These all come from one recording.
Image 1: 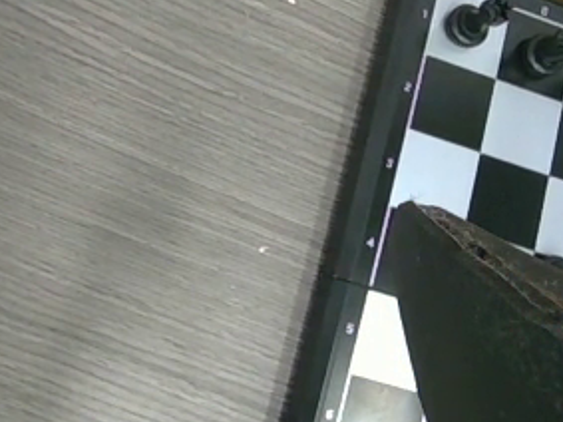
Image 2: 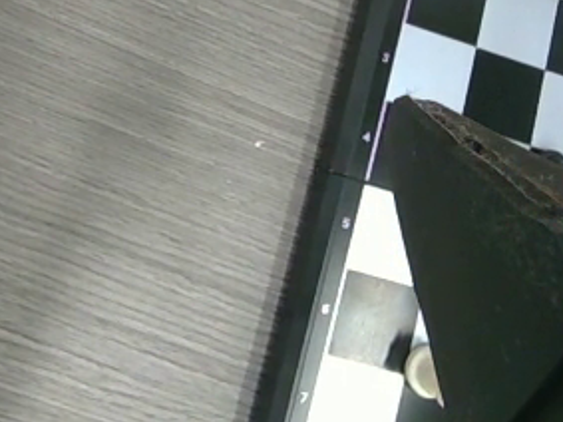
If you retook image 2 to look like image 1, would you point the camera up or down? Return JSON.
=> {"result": "up"}
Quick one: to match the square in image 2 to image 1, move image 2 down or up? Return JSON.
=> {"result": "down"}
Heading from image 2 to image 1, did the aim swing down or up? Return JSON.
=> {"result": "up"}
